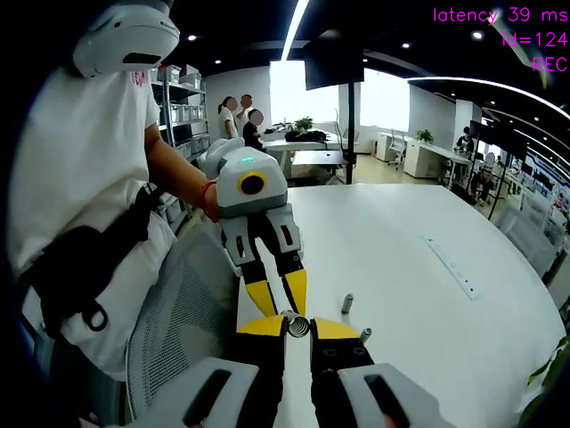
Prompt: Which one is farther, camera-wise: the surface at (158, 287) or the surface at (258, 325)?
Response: The surface at (158, 287).

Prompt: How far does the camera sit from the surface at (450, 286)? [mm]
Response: 357 millimetres.

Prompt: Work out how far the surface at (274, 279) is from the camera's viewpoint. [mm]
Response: 430 millimetres.

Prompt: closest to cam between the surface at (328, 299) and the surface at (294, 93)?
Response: The surface at (328, 299).

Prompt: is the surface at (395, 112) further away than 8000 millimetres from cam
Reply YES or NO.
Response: NO.

